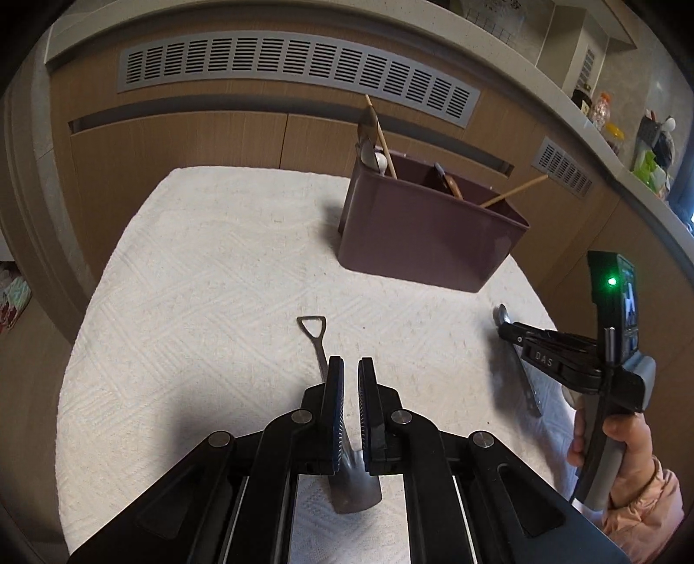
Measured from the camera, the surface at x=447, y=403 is 19 centimetres away.
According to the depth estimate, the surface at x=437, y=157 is 41 centimetres from the camera.
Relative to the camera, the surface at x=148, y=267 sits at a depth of 20 centimetres.
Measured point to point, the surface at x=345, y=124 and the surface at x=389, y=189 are 24 centimetres apart.
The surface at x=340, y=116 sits 35 centimetres from the camera.
